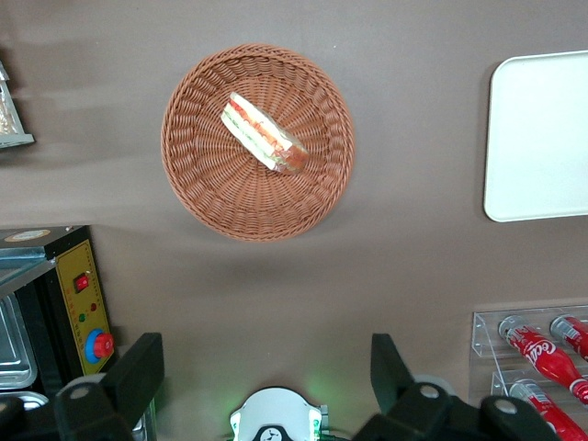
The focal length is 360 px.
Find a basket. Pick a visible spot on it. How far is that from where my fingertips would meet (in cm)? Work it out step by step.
Where the fingertips would meet: at (270, 339), depth ≈ 16.3 cm
Basket: at (202, 184), depth ≈ 59.1 cm
Ahead = object depth - fingertip depth = 59.1 - 16.3 = 42.8 cm
Right of the fingertips ≈ -14.4 cm
Down from the fingertips ≈ -12.1 cm
Total distance = sqrt(ahead^2 + right^2 + down^2) = sqrt(42.8^2 + (-14.4)^2 + (-12.1)^2) = 46.8 cm
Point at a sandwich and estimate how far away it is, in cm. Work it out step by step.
Pixel: (262, 133)
Edge pixels: (249, 151), (274, 121)
Apparent size = sqrt((274 - 249)^2 + (151 - 121)^2) = 39 px
Real size ≈ 5.4 cm
Distance = focal length * real size / apparent size = 360 * 5.4 / 39 = 49.8 cm
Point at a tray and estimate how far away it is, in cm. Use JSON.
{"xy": [542, 138], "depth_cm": 58.8}
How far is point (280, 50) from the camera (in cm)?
49.9
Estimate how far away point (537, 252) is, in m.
0.65
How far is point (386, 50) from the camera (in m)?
0.55
